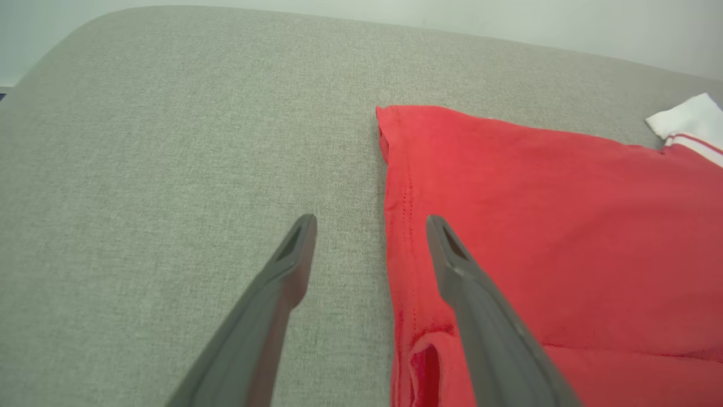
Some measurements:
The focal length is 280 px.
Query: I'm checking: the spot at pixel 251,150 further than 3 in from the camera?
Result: Yep
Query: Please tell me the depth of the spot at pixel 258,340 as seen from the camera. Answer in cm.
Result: 6.3 cm
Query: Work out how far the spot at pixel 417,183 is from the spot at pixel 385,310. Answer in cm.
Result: 8.7 cm
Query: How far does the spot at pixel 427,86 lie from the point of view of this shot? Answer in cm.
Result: 24.8 cm
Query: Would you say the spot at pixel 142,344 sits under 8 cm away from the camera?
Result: Nope
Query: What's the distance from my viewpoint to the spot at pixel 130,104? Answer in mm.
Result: 215 mm
